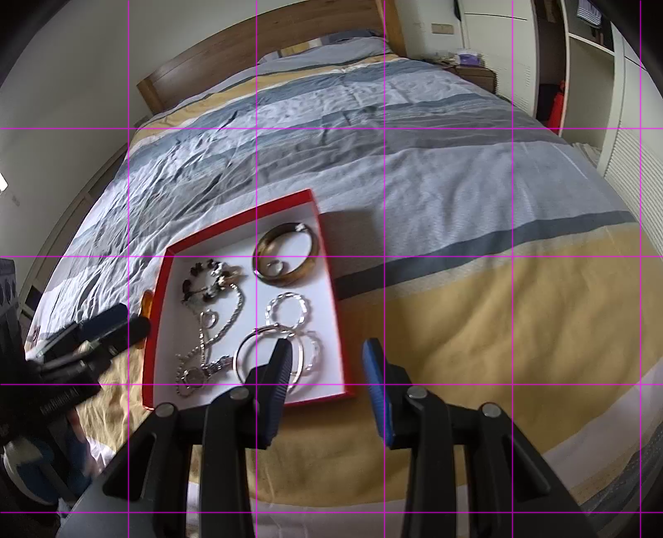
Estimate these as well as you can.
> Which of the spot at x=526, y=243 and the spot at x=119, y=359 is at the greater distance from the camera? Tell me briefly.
I think the spot at x=119, y=359.
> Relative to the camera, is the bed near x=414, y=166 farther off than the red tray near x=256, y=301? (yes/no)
Yes
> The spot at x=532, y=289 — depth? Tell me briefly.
About 16.6 cm.
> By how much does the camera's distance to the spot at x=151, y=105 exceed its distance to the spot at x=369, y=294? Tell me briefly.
100.6 cm more distance.
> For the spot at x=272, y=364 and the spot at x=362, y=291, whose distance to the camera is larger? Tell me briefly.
The spot at x=362, y=291, by depth.
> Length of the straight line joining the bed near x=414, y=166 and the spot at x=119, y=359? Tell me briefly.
46.5 cm
